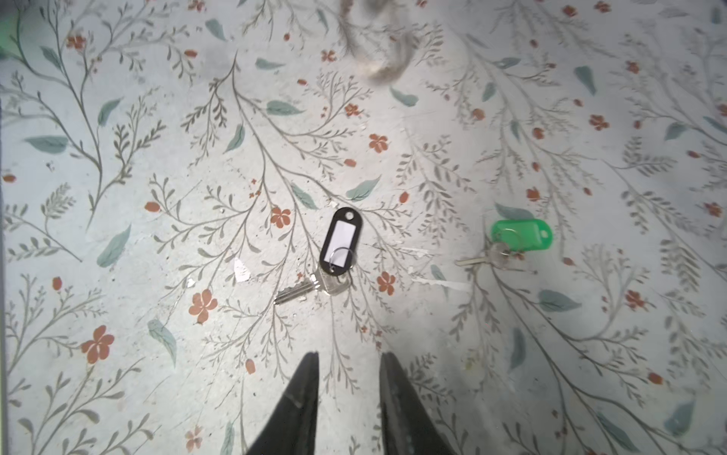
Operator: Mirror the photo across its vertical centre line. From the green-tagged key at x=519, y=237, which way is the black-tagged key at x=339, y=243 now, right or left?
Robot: right
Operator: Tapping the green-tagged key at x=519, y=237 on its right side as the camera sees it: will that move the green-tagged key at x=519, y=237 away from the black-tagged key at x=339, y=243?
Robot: no
